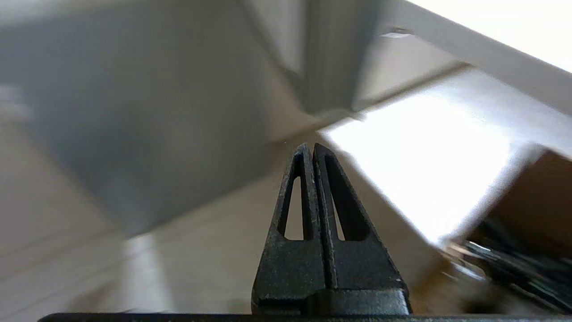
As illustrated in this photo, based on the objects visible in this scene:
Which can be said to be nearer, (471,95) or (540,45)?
(540,45)

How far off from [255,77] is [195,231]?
65.6 cm

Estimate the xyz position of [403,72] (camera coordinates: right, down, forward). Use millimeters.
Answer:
(668, -517, 1642)

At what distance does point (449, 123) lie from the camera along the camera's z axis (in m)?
1.560

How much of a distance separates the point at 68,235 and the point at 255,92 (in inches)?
33.33

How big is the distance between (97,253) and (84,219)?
0.587ft

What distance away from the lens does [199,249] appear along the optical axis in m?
1.121

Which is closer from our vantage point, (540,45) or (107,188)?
(540,45)

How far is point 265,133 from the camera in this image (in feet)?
3.775

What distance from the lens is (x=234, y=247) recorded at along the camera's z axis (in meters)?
1.122

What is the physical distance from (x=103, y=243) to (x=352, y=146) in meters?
1.180

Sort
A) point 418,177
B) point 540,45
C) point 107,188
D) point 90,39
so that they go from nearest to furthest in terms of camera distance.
point 540,45, point 90,39, point 107,188, point 418,177

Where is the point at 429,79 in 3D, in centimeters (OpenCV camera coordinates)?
(90.5, -52.4, 181.3)

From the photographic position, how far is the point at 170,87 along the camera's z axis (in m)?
0.804

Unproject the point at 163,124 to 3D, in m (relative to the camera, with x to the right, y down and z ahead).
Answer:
(-0.372, -0.113, 0.867)

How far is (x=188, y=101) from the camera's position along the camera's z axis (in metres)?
0.866

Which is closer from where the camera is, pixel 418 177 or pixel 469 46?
pixel 469 46

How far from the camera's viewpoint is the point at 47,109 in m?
0.670

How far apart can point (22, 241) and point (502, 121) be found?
2.191m

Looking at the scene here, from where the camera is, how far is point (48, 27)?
580mm

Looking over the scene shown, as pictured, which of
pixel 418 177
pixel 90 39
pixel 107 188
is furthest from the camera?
pixel 418 177

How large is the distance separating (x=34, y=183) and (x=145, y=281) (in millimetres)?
483

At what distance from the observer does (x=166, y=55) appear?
74.2cm
